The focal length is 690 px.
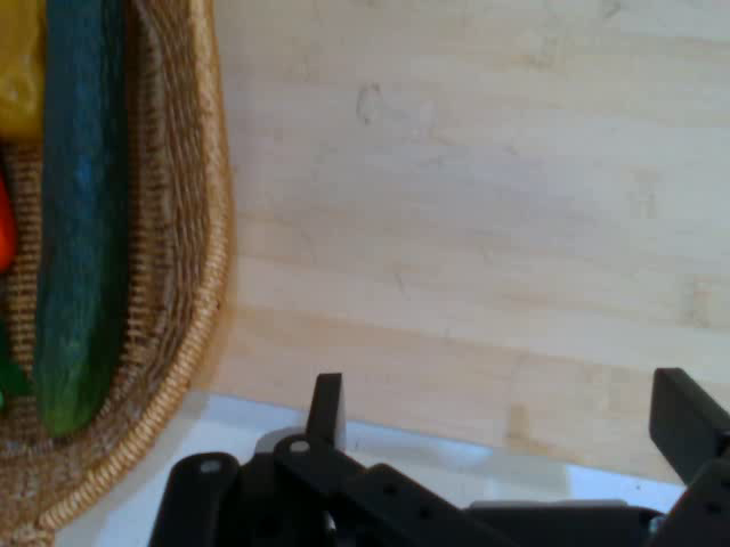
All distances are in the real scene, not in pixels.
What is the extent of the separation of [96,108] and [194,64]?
0.050 meters

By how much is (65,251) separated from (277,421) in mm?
123

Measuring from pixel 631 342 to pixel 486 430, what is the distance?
0.078 metres

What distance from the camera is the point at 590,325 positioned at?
0.324 metres

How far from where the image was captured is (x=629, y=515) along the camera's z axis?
0.106 m

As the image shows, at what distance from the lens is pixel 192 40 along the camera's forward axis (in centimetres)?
29.9

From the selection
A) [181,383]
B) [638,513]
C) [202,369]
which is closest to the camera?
[638,513]

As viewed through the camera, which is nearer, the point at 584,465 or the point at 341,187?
the point at 584,465

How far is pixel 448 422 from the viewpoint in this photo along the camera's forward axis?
321 mm

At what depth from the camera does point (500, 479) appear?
1.027 ft

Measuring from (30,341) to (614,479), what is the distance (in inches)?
11.20

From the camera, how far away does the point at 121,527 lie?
32.6 centimetres

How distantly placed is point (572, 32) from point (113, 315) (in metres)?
0.267

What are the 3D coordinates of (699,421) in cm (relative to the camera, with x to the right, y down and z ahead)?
(6.8, 3.0, 14.1)

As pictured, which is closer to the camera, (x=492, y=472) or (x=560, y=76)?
(x=492, y=472)

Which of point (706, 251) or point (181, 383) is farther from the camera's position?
point (706, 251)

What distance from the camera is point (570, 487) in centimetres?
30.9

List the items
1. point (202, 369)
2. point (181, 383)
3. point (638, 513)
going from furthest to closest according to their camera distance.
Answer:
1. point (202, 369)
2. point (181, 383)
3. point (638, 513)

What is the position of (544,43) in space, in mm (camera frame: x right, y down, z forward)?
(92, -119, 359)

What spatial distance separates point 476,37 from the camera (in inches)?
14.38

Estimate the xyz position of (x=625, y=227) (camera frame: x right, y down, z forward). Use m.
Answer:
(0.125, -0.022, 0.333)

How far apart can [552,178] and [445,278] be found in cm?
7.3

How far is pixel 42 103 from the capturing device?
0.327 m
